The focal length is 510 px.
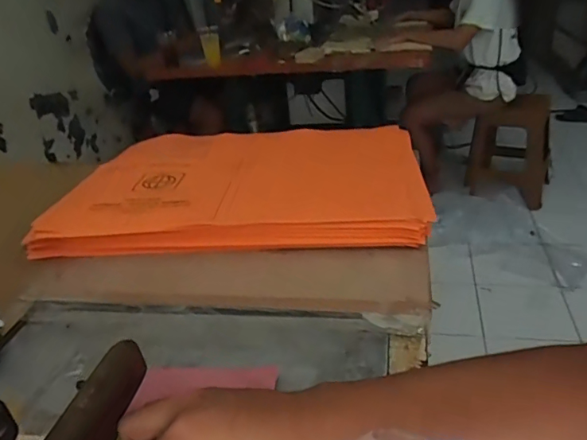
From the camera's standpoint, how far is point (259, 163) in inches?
31.91

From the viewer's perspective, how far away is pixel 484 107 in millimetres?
2560

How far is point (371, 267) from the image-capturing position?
582 mm

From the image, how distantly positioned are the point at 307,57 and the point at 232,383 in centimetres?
184.0

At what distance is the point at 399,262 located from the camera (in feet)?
1.915

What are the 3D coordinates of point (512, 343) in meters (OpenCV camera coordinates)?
(0.752, 0.423, 1.731)

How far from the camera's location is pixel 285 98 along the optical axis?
281.5 centimetres

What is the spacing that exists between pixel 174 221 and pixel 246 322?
20.6 cm

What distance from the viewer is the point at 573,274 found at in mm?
2060

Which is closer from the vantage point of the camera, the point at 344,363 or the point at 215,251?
the point at 344,363

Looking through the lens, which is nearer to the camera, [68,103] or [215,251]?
[215,251]

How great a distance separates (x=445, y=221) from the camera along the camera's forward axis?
90.33 inches

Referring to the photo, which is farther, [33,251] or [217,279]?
[33,251]

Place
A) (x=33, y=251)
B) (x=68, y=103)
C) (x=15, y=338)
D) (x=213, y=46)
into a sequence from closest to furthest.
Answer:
(x=15, y=338) → (x=33, y=251) → (x=213, y=46) → (x=68, y=103)

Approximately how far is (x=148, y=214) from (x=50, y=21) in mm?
2155

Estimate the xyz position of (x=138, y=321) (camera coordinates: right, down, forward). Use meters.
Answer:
(-0.168, 0.109, 0.544)

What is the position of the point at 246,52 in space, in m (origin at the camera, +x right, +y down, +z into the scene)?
(-0.228, -0.821, 2.483)

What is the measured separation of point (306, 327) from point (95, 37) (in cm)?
252.8

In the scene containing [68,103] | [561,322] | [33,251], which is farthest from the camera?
[68,103]

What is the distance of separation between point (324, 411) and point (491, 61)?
2.432 metres

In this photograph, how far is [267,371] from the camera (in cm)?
45.6

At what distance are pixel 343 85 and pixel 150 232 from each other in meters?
2.207

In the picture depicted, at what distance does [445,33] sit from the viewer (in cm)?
218.0
